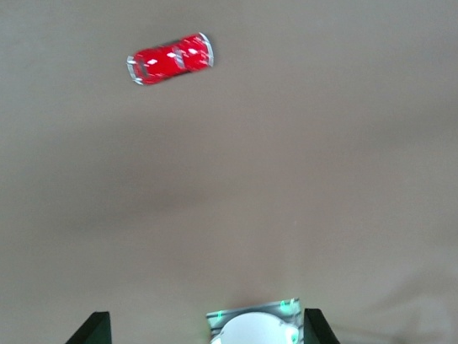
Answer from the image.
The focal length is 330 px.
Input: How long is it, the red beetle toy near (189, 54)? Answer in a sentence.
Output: Lengthwise, the red beetle toy near (189, 54) comes in at around 4.8 inches.
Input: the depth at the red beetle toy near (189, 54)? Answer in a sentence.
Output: The distance from the camera to the red beetle toy near (189, 54) is 17.7 inches.
